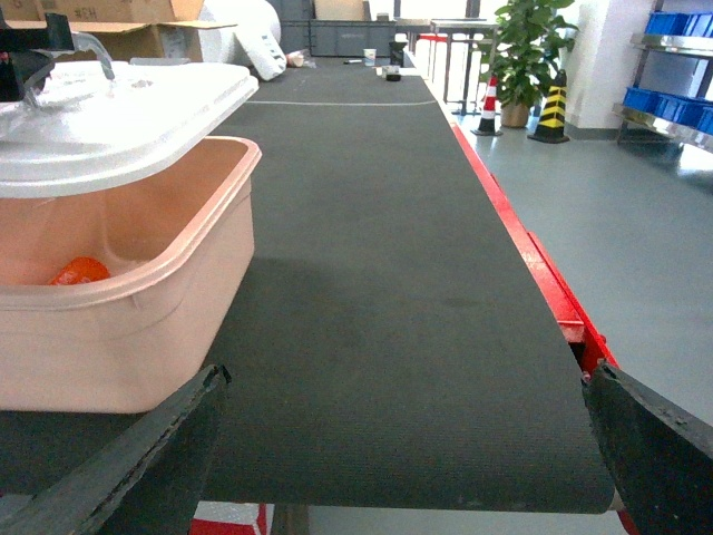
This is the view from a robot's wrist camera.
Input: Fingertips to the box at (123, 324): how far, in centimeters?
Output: roughly 25.0 cm
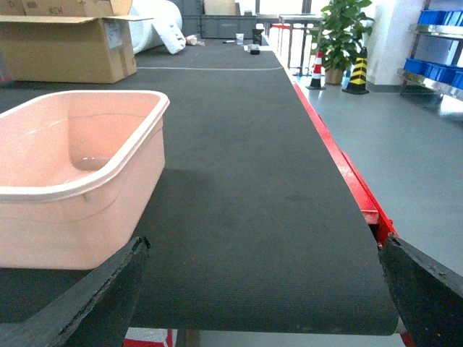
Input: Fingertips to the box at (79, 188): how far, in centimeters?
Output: roughly 22.4 cm
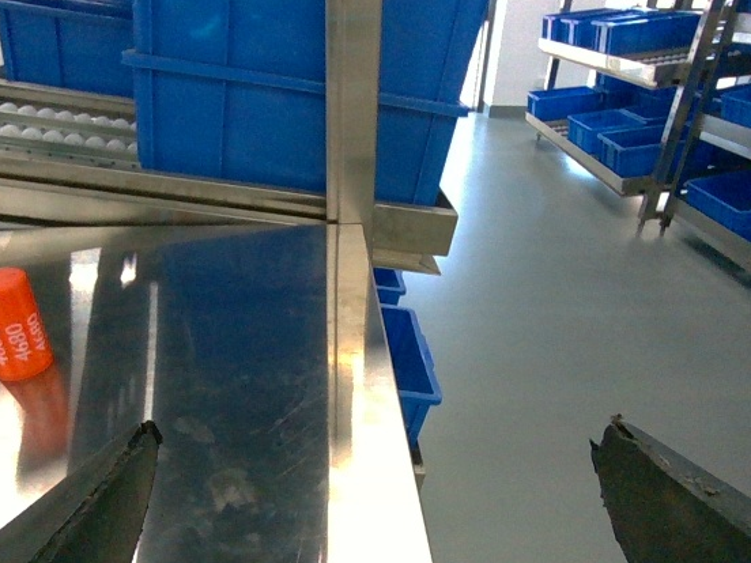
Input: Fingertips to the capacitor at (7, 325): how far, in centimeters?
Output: roughly 41.3 cm
